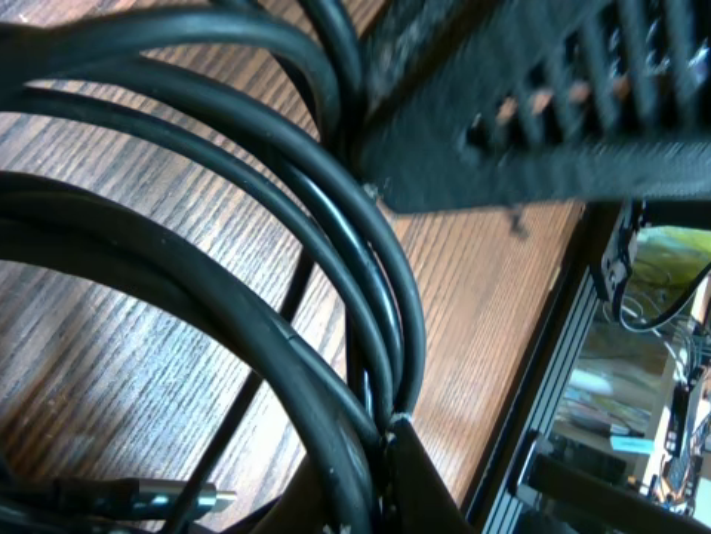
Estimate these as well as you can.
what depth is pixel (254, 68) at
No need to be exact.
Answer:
Looks like 141 mm.
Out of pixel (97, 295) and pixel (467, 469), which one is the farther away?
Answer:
Pixel (467, 469) is the more distant one.
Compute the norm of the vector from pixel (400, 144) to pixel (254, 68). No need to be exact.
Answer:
Estimated: 89 mm.
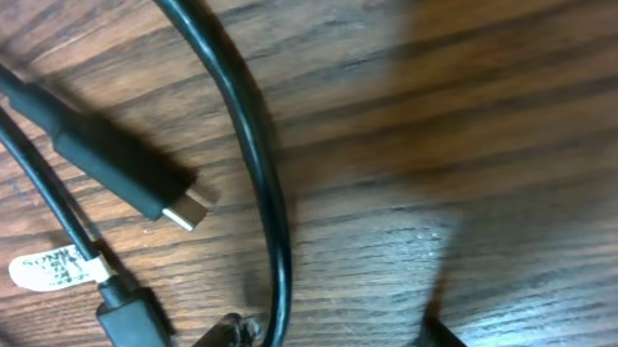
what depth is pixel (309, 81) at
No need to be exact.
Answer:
Looks like 71 mm.
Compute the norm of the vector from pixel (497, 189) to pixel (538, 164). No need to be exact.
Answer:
Estimated: 8 mm.
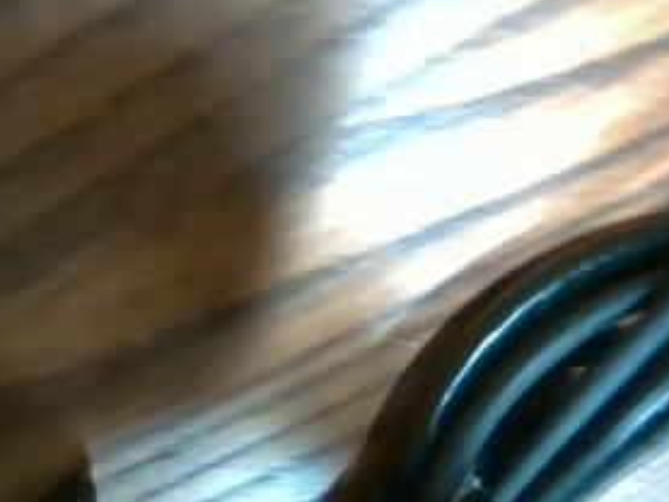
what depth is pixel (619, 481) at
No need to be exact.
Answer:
Looks like 114 mm.
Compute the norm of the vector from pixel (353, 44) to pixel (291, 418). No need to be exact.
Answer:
Estimated: 45 mm.
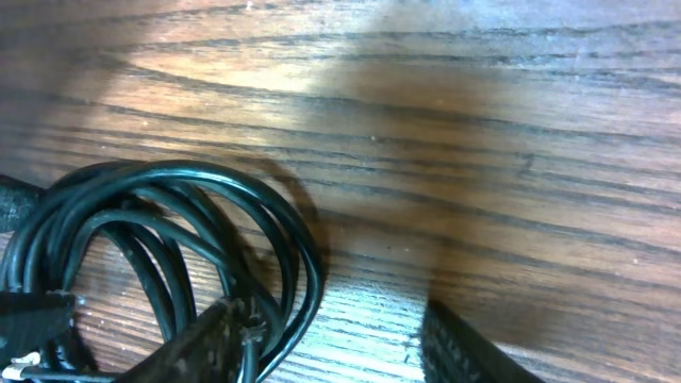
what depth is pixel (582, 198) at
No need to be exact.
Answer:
Looks like 81 mm.
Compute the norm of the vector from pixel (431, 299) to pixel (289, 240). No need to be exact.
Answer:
Estimated: 43 mm.
